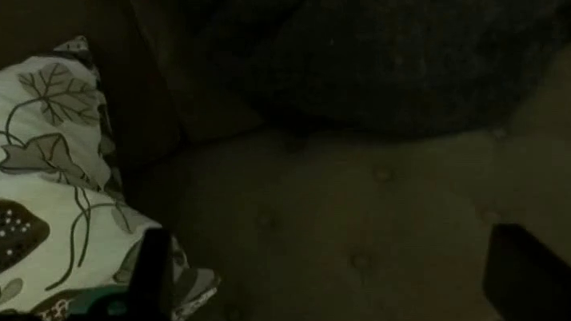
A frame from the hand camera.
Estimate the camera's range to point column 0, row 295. Estimated at 48.9 cm.
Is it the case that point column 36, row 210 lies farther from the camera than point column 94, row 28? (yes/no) no
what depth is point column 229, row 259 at 71.2 cm.
